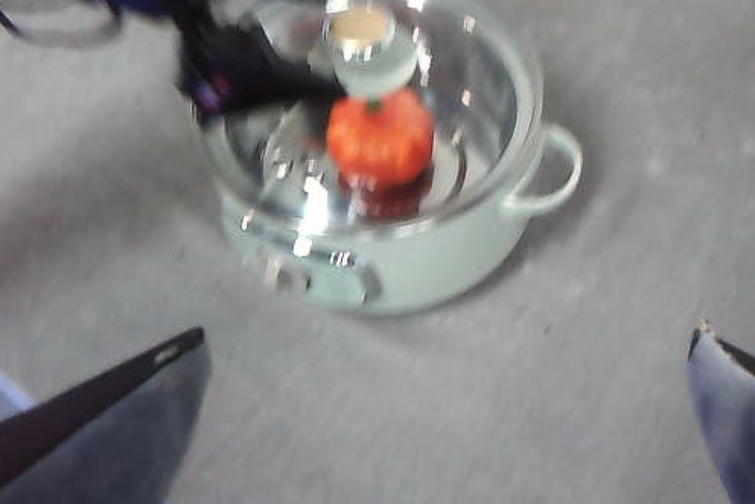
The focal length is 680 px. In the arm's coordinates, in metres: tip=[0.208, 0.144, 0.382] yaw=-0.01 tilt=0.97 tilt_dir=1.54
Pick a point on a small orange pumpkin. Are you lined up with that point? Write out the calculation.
Small orange pumpkin: at (379, 140)
Going straight down, the gripper lands: below the picture
Gap right in the picture ≈ -0.045 m
Gap up in the picture ≈ 0.270 m
Picture right, in the arm's axes = (cos(yaw), sin(yaw)) = (cos(-0.01), sin(-0.01)) = (1.000, -0.010)
Picture up, in the arm's axes = (-sin(yaw), cos(yaw)) = (0.010, 1.000)
Move = gap right × picture right + gap up × picture up = -0.045 × (1.000, -0.010) + 0.270 × (0.010, 1.000) = (-0.042, 0.270) m
Target = tip + move = (0.208, 0.144) + (-0.042, 0.270) = (0.166, 0.414) m
Length of the move = √((-0.042)² + 0.270²) = 0.273 m
Lined up (within 0.02 m)? 0.273 ≥ 0.02, so no
